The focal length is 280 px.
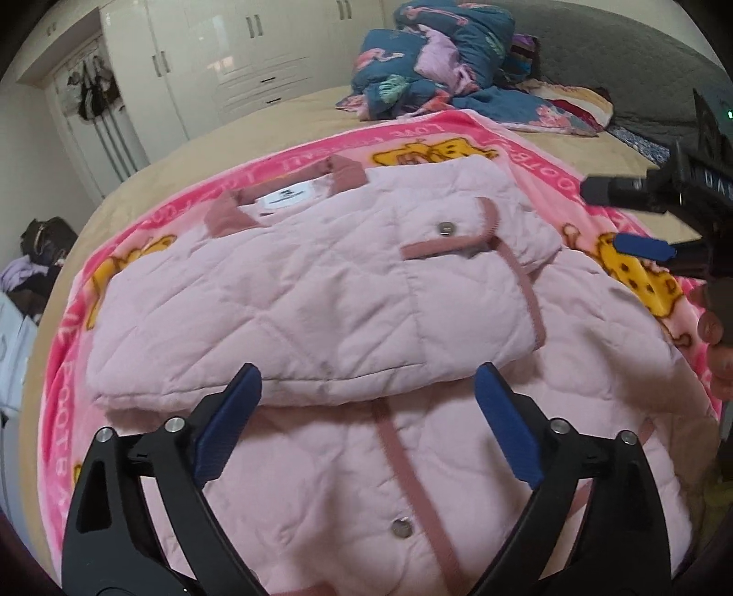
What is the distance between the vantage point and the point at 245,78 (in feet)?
5.482

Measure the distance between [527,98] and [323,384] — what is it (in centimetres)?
99.5

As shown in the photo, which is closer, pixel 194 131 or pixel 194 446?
pixel 194 446

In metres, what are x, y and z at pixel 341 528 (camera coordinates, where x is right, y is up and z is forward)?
(-0.015, -0.141, 0.125)

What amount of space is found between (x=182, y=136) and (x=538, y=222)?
8.419 ft

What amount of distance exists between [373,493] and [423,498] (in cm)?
3.0

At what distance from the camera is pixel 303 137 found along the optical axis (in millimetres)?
695

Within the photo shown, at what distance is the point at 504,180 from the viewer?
0.292 metres

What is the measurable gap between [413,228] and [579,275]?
17.3 cm

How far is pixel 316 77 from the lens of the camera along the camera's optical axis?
1.952 metres

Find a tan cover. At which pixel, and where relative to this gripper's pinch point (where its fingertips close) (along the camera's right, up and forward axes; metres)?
[284, 113], offset (-0.356, 0.814, 0.891)

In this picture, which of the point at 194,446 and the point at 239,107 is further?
the point at 239,107

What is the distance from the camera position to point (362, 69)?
75.1 cm

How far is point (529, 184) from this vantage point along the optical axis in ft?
1.212

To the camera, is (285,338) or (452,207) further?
(452,207)

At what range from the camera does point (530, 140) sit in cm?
53.1

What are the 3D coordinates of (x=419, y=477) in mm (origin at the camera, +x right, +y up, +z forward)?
(32, -112, 142)

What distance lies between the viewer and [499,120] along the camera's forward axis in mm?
597
